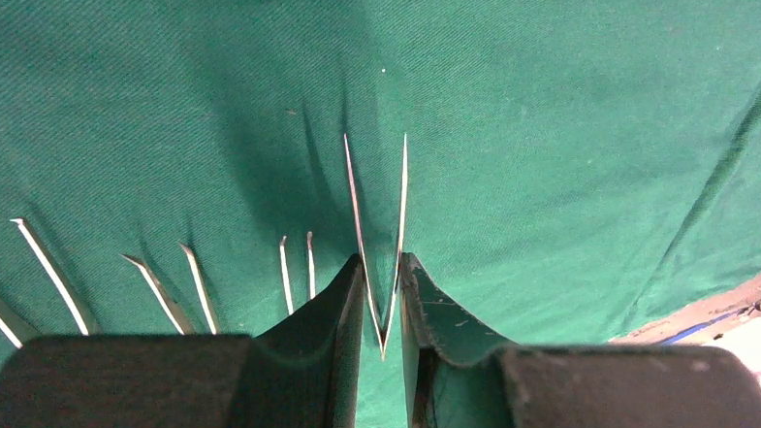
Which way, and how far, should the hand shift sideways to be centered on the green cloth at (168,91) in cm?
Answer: left: 4.7 centimeters
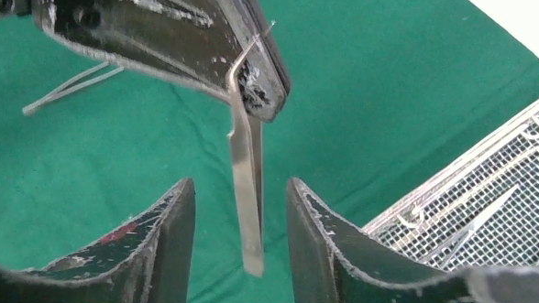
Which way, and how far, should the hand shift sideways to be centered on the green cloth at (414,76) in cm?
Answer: right: 16.5 centimeters
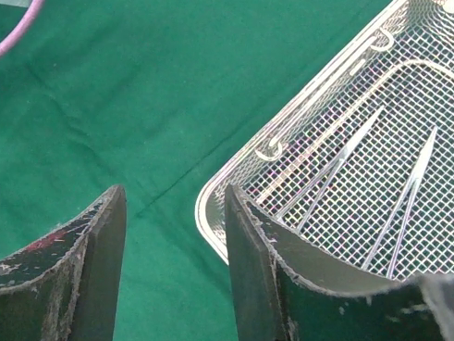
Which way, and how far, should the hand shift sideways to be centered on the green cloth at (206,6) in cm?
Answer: right: 2.5 centimeters
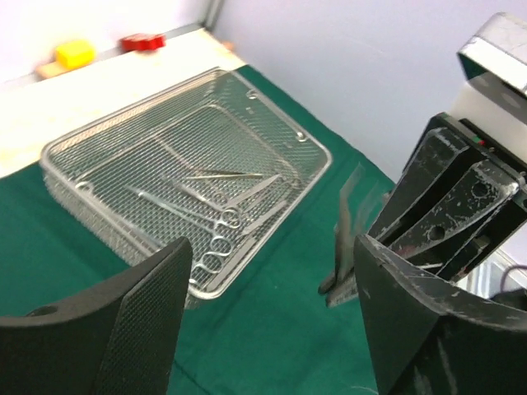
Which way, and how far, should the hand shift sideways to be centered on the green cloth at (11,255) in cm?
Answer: left: 27.2 centimeters
